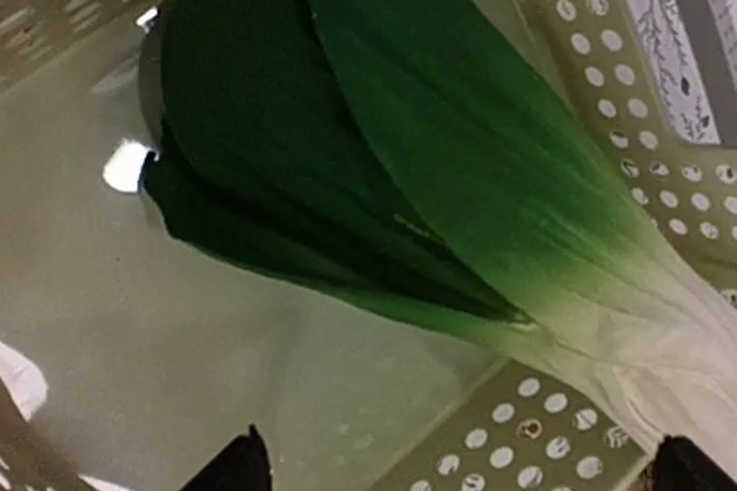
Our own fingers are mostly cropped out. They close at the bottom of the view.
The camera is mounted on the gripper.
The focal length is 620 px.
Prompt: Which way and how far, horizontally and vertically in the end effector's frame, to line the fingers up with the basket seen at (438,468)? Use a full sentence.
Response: To center the basket seen at (438,468) on the tool axis, the gripper moves 0.9 centimeters left and 11.1 centimeters down.

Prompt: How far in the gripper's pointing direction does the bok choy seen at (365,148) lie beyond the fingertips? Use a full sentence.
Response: The bok choy seen at (365,148) lies ahead of the gripper tips, along the gripper axis, by 6.6 centimeters.

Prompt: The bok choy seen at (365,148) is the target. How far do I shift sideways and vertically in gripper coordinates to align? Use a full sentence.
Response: The sideways and vertical offset from the gripper's axis to the bok choy seen at (365,148) is 2.2 centimeters left and 2.8 centimeters up.

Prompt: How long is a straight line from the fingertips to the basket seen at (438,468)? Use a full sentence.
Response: The gap from the gripper tips to the basket seen at (438,468) is around 13.7 centimeters.

